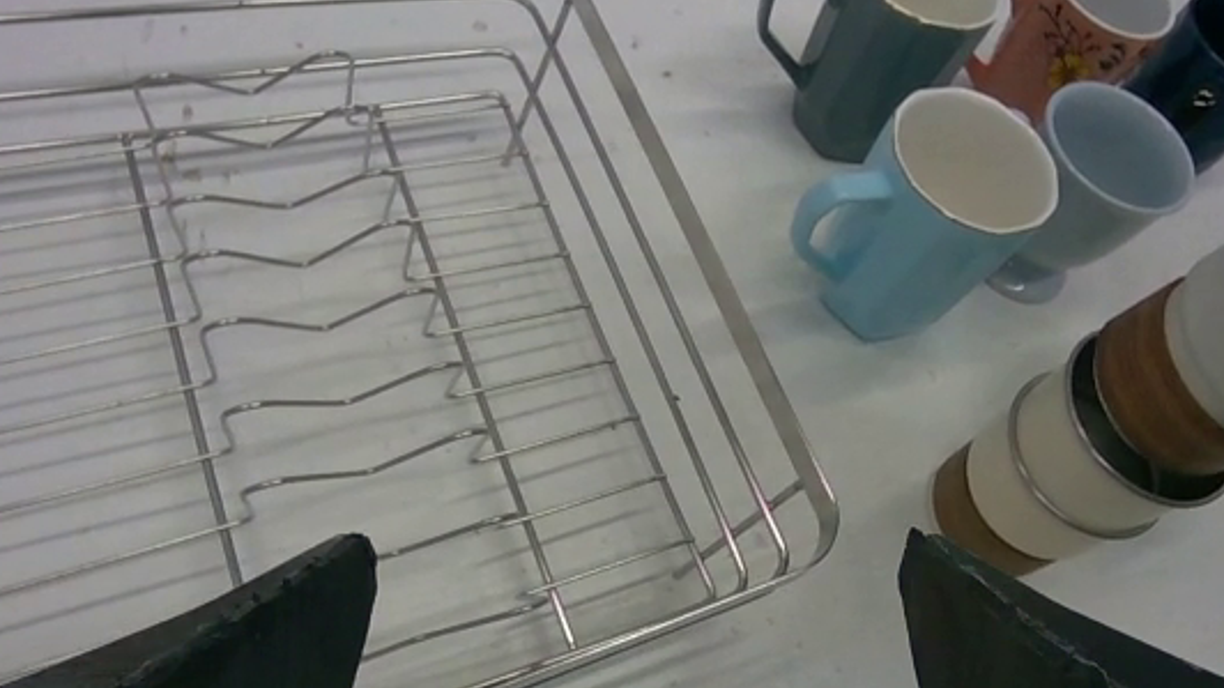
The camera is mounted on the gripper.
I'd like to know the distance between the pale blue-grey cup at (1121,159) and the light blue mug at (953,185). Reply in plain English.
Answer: In the real scene, the pale blue-grey cup at (1121,159) and the light blue mug at (953,185) are separated by 13.0 cm, point to point.
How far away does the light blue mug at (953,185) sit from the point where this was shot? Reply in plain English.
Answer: By my estimate, the light blue mug at (953,185) is 42.4 cm from the camera.
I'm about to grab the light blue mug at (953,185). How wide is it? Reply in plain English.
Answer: The light blue mug at (953,185) has a width of 7.7 cm.
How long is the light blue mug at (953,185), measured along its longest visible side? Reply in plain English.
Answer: In real life, the light blue mug at (953,185) is about 12.4 cm long.
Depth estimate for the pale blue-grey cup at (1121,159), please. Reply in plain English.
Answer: From the lens, the pale blue-grey cup at (1121,159) is about 48.4 cm away.
